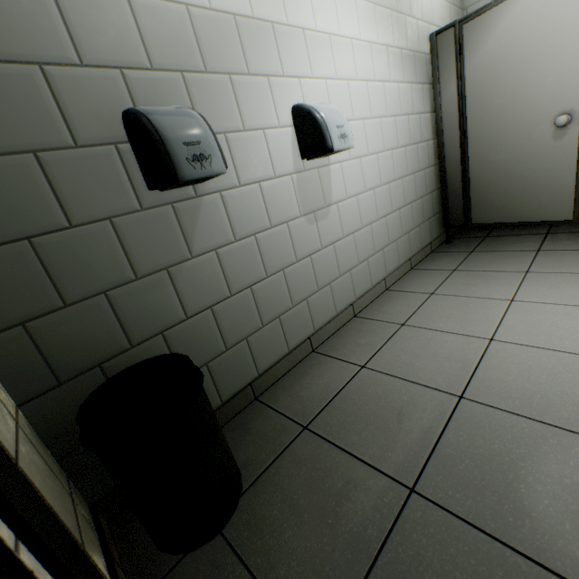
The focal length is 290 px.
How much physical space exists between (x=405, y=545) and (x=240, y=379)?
0.97 metres

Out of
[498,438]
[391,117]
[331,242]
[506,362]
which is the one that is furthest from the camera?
[391,117]

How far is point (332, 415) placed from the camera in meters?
1.37

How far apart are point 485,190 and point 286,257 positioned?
232cm

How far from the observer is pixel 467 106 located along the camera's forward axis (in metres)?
2.65

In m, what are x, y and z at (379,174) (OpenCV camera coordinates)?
(0.73, -0.94, 2.35)

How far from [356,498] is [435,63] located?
3457mm

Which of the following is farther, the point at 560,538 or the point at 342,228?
the point at 342,228

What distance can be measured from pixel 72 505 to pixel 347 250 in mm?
1918

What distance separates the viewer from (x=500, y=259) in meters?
2.52

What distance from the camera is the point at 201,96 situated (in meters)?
1.30

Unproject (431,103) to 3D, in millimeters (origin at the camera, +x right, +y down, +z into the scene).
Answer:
(1415, -1858, 2893)

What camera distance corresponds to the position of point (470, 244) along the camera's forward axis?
3.04 metres

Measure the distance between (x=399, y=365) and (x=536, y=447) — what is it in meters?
0.64

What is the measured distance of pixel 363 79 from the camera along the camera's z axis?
2.10 meters

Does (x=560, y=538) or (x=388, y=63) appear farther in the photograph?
(x=388, y=63)

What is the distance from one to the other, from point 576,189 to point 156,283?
10.3ft

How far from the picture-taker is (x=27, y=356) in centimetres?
97

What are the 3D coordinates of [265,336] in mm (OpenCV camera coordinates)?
(-137, 267, 1660)

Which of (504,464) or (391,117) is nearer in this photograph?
(504,464)

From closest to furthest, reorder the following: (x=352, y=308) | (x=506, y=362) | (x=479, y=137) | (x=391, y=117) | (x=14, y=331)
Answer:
(x=14, y=331) → (x=506, y=362) → (x=352, y=308) → (x=391, y=117) → (x=479, y=137)

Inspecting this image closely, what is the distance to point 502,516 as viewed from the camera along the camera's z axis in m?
0.85

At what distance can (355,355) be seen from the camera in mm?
1759
